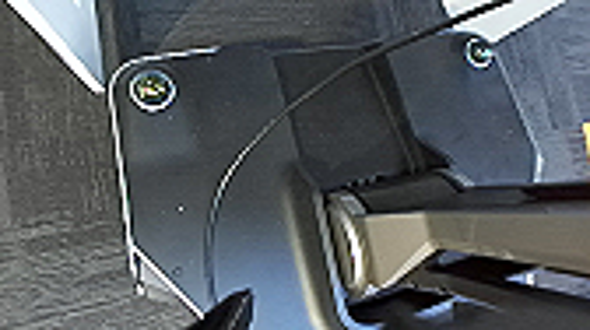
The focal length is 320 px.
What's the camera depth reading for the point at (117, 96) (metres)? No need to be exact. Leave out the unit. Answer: 0.39
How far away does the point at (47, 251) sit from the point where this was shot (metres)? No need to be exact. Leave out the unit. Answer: 0.59
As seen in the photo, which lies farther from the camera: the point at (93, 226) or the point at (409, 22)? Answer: point at (409, 22)
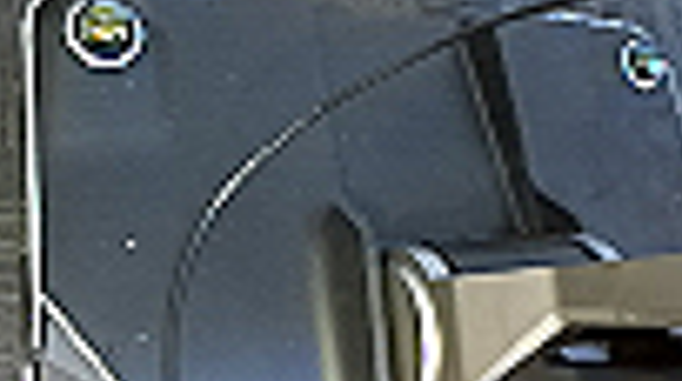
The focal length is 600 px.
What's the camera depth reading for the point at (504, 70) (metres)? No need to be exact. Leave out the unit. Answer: 0.60
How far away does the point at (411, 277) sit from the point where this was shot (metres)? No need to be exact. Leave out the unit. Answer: 0.40
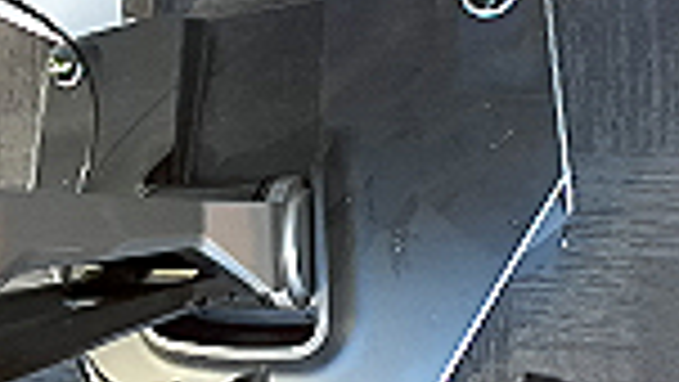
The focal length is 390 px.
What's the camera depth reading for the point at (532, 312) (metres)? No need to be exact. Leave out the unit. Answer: 0.63
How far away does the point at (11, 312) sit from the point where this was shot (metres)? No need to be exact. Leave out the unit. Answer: 0.18
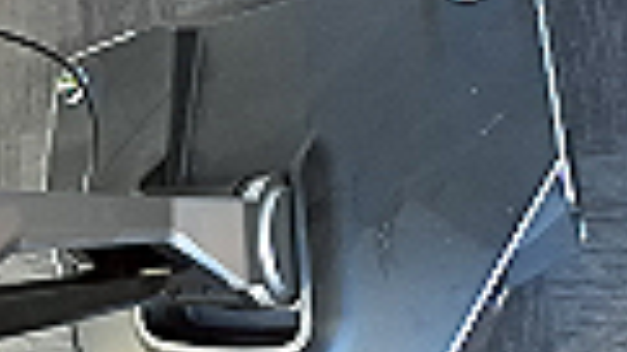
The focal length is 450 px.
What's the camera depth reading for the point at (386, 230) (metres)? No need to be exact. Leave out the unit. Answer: 0.43
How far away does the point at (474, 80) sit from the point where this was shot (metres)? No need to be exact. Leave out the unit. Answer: 0.43
